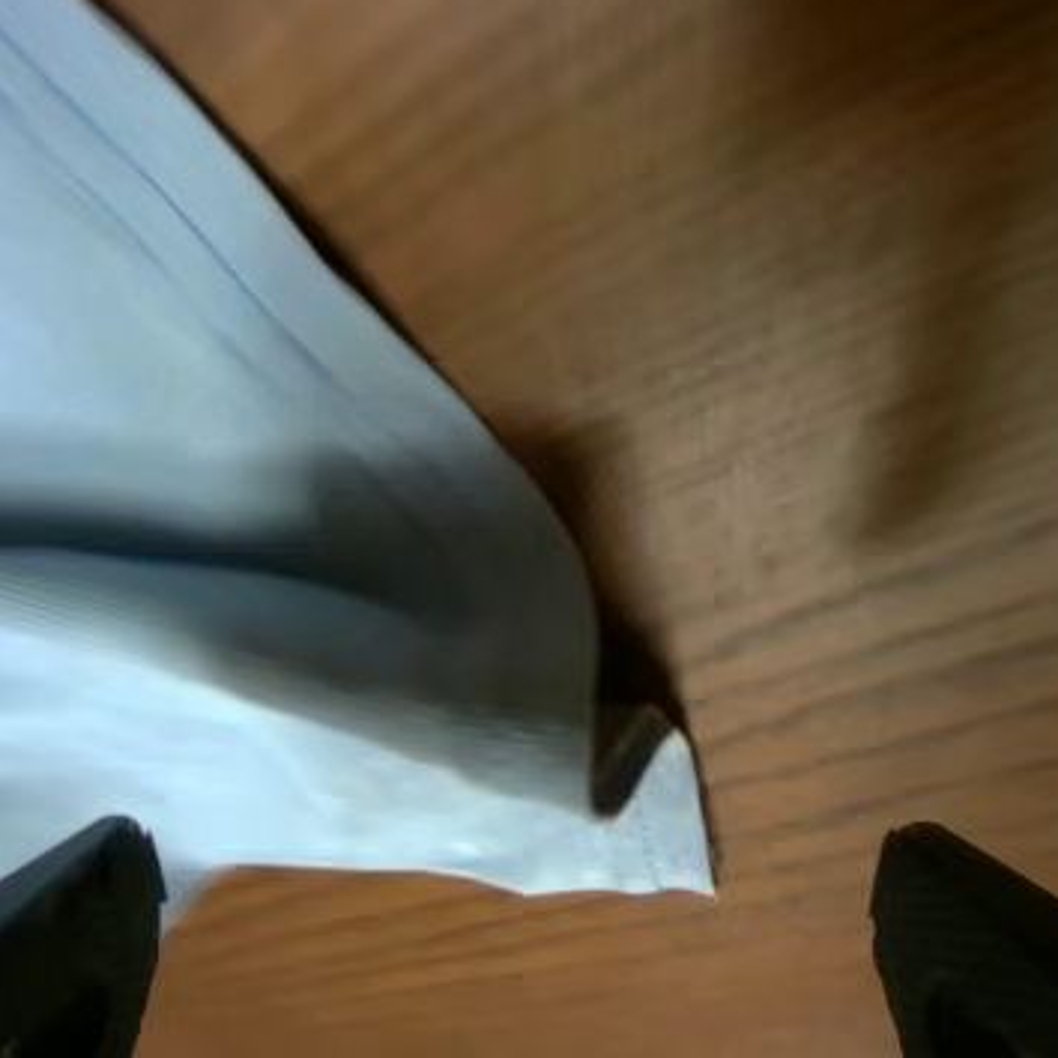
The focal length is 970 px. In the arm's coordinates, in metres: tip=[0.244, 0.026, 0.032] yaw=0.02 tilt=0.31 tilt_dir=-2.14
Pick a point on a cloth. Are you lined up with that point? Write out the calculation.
Cloth: pixel (67, 545)
Where the gripper would land: (566, 603)
Error right in the picture ~ -0.070 m
Error up in the picture ~ -0.001 m
Picture right, in the arm's axes = (cos(yaw), sin(yaw)) = (cos(0.02), sin(0.02)) = (1.000, 0.020)
Picture up, in the arm's axes = (-sin(yaw), cos(yaw)) = (-0.020, 1.000)
Move = error right * picture right + error up * picture up = -0.070 * (1.000, 0.020) + (-0.001) * (-0.020, 1.000) = (-0.070, -0.002) m
Goal = tip + move = (0.244, 0.026) + (-0.070, -0.002) = (0.174, 0.024) m
Distance to move = sqrt((-0.070)**2 + (-0.002)**2) = 0.070 m
Lined up (within 0.02 m)? 0.070 >= 0.02, so no
